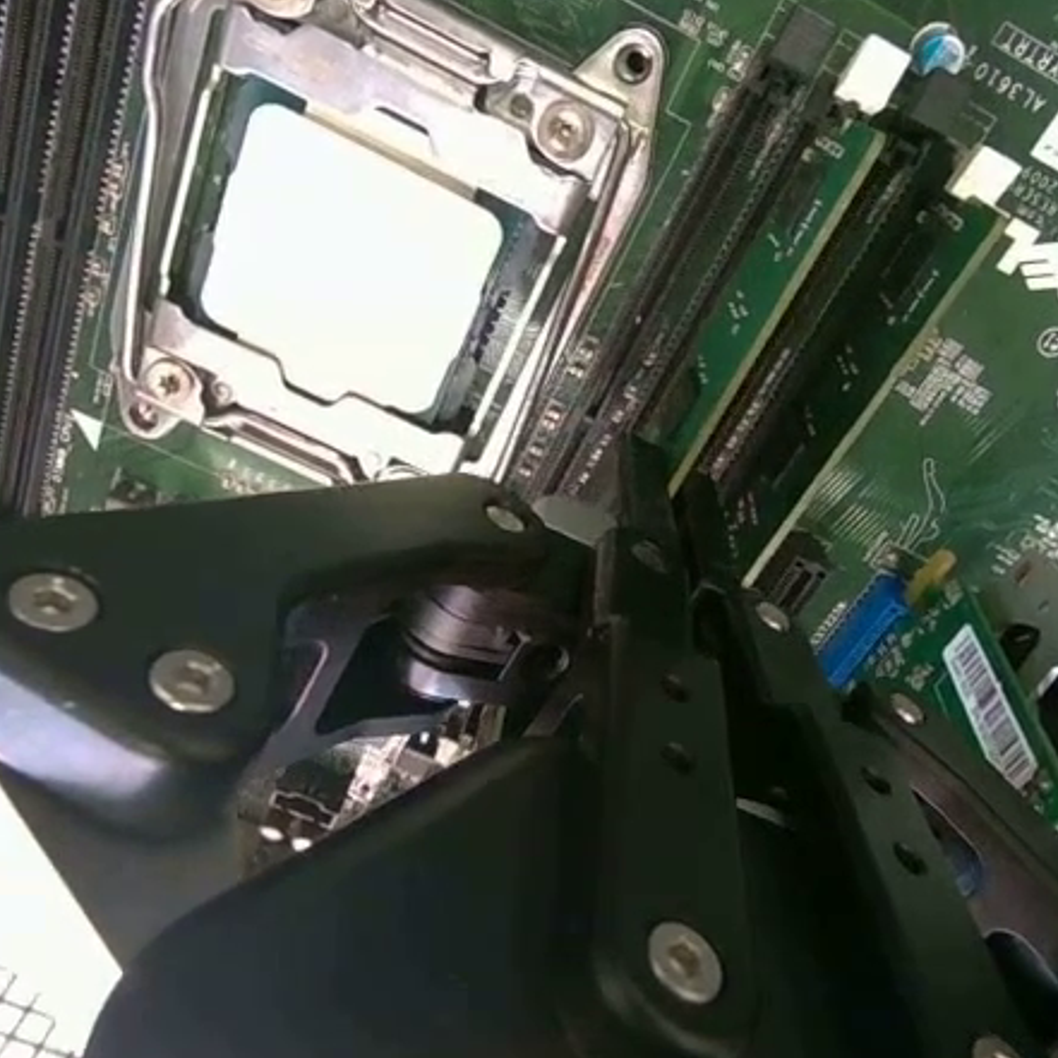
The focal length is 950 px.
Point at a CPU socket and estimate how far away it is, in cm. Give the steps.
Location: (387, 200)
Opposite edges: (138, 195), (605, 269)
Size in pixels = √((605 − 138)² + (269 − 195)²) = 473 px
Physical size ≈ 7.8 cm
Depth = focal length × physical size / size in pixels = 950 × 7.8 / 473 = 15.7 cm
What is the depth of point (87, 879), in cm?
6.7
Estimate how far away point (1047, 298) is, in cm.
15.5
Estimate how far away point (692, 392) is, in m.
0.165
